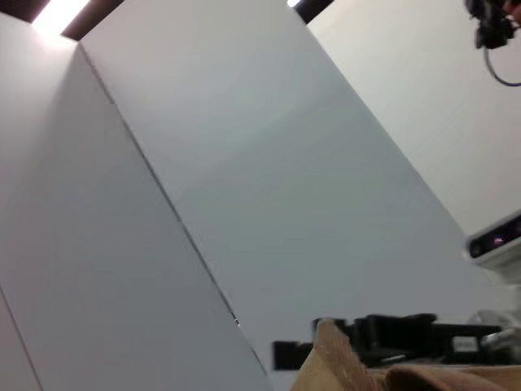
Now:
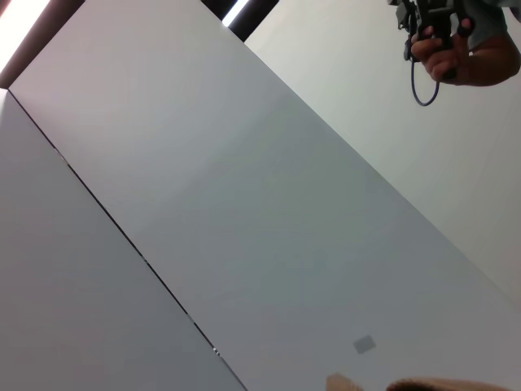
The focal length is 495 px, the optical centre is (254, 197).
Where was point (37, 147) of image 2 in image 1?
[98, 103]
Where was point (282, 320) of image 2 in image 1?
[301, 300]
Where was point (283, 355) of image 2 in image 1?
[298, 333]
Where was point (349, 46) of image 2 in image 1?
[412, 43]
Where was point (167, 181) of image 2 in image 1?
[213, 152]
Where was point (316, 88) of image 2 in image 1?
[372, 81]
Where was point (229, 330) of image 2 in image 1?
[250, 301]
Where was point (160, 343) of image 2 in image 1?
[186, 301]
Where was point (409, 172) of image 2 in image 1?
[453, 179]
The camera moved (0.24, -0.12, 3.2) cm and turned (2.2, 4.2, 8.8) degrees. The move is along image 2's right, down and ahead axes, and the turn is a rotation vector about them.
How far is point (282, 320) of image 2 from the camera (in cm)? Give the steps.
Same point in image 1: (301, 300)
Lens distortion: small
With the camera's turn undone = (301, 300) rotated by (-2.2, -4.2, -8.8) degrees = (282, 314)
Disparity in y = 314 - 320 = -6 px, too small to triangulate
Depth by eye: about 80.4 cm
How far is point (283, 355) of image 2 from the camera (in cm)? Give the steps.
Same point in image 1: (298, 333)
Lens distortion: small
With the camera's turn undone = (298, 333) rotated by (-2.2, -4.2, -8.8) degrees = (284, 347)
Disparity in y = 347 - 355 = -8 px, too small to triangulate
Depth by eye: about 79.2 cm
